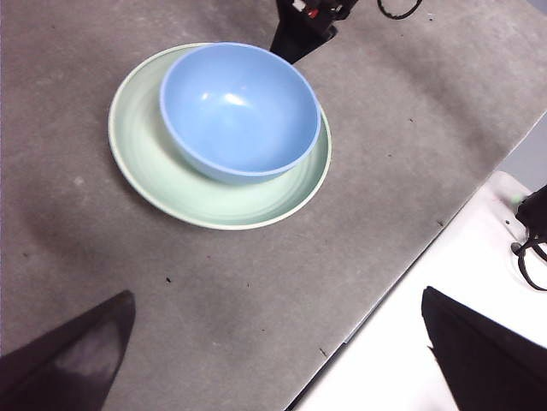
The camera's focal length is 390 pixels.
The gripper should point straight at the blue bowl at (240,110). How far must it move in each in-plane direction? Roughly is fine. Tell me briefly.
It needs 5 centimetres to the left and 2 centimetres up.

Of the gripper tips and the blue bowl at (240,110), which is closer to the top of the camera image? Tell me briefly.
The blue bowl at (240,110) is closer to the top edge than the gripper tips.

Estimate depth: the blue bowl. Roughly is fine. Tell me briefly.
Somewhere near 43 centimetres.

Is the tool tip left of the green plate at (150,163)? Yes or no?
no

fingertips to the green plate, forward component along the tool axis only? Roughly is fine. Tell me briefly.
Looks like 27 centimetres.

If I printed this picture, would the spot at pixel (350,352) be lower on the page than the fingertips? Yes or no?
Yes.

